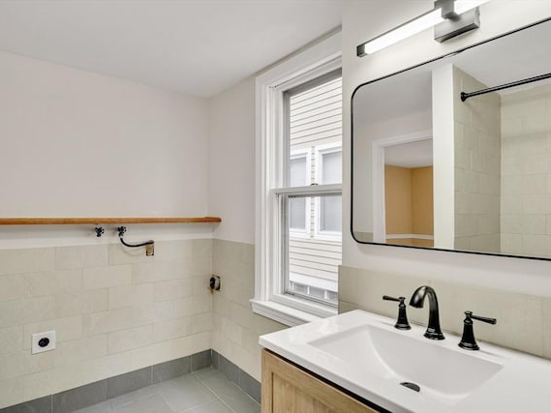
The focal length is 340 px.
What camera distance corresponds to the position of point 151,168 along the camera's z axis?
2.71 m

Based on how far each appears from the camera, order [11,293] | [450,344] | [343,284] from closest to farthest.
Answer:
[450,344]
[343,284]
[11,293]

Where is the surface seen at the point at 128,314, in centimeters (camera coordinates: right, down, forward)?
(-108, 79, 252)

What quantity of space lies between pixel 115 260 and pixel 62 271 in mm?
328

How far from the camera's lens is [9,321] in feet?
6.89

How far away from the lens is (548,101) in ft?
3.35

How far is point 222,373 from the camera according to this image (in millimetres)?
2709

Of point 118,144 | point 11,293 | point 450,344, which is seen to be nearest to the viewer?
point 450,344

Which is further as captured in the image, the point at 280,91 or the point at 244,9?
the point at 280,91

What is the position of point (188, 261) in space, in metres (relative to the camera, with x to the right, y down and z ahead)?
(-0.71, 0.45, 2.80)

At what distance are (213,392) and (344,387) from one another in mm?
1852

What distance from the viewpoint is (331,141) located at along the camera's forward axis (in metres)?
2.10

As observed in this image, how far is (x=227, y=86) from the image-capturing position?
273 centimetres

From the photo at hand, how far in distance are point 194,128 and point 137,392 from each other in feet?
6.83

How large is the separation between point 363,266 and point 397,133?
60 centimetres

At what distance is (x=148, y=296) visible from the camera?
2607 mm

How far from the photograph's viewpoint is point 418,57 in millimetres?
1358

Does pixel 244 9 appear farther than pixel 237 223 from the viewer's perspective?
No

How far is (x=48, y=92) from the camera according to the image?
2291 mm

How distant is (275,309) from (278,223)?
575 mm

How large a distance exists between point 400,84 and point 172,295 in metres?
2.22

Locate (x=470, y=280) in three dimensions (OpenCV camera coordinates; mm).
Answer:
(683, 262, 1191)

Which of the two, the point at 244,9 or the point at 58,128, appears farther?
the point at 58,128
